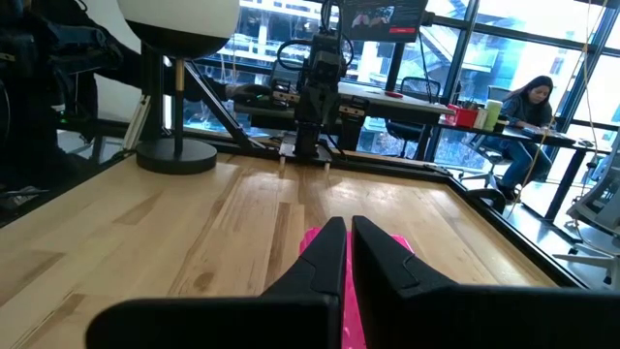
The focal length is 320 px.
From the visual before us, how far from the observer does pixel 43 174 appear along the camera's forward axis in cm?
54.7

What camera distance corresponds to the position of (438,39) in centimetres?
339.5

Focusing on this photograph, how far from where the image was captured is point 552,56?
3.348 meters

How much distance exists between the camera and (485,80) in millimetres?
3492

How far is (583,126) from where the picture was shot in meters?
3.365

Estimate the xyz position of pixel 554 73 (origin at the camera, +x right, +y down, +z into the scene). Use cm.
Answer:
(261.3, -113.5, 338.4)

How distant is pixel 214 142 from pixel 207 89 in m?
0.136

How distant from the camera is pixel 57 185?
18.82 inches

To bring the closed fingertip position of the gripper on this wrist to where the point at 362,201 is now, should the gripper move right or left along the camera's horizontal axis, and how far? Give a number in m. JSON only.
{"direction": "right", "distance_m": 0.082}

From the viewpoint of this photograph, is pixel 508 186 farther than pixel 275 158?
Yes

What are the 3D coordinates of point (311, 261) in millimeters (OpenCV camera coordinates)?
(-1, 19, 71)

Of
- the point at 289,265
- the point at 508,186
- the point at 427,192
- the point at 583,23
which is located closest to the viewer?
the point at 289,265

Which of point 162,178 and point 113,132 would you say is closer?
point 162,178

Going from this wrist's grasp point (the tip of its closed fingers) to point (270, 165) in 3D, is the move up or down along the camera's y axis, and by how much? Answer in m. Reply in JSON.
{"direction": "up", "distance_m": 0.046}

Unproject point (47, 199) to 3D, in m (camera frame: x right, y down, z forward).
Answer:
(-0.379, 0.031, 0.439)

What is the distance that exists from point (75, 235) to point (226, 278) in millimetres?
199

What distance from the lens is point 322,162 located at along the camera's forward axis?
2.463 feet

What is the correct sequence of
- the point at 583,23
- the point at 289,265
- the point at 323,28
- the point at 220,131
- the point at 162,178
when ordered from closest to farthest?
1. the point at 289,265
2. the point at 162,178
3. the point at 323,28
4. the point at 220,131
5. the point at 583,23

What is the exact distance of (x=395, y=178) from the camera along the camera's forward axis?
770 millimetres

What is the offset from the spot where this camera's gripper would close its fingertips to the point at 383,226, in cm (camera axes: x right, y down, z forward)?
(10.4, 6.4, 42.0)

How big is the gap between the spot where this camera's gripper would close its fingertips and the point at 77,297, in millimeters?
317

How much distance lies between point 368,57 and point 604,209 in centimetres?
223.9

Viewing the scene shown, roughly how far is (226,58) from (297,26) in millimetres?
826

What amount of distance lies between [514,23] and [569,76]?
80.4 cm

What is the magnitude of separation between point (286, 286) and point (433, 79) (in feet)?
12.688

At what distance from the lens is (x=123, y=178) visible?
0.537 m

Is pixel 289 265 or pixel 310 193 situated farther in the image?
pixel 310 193
